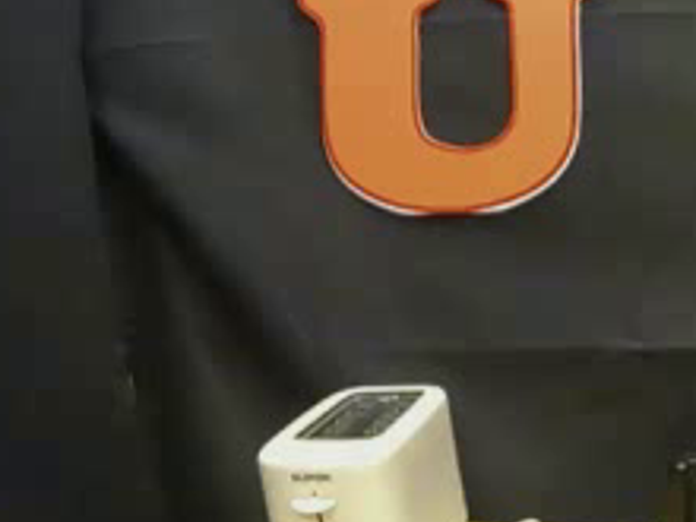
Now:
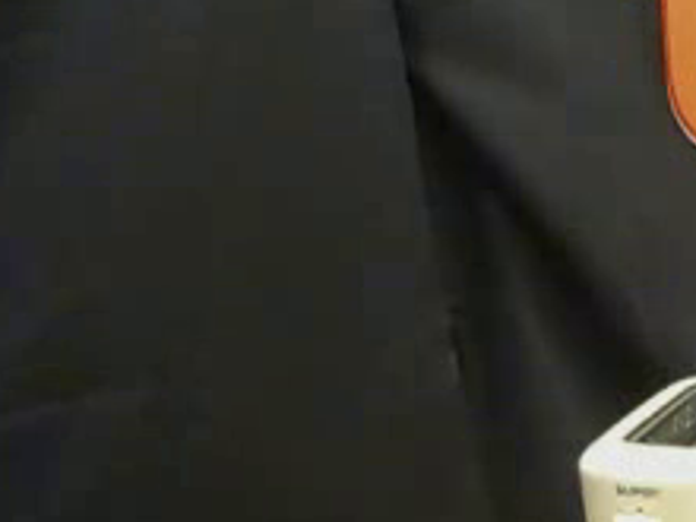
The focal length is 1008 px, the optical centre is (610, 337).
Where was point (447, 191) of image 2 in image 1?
[120, 228]
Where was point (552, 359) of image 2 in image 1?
[217, 378]
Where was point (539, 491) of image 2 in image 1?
[211, 497]
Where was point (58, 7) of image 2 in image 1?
out of view
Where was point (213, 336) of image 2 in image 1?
out of view
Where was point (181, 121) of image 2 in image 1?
out of view
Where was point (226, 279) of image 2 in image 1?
out of view
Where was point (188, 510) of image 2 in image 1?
out of view
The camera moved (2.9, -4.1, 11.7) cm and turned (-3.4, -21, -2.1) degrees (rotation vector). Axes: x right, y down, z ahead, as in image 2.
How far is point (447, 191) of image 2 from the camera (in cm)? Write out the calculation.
In image 1: (120, 228)
Lens distortion: too large to triangulate
Estimated depth ~ 93.7 cm
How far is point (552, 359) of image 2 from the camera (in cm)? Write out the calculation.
In image 1: (217, 378)
Lens distortion: too large to triangulate
Estimated depth ~ 98.4 cm
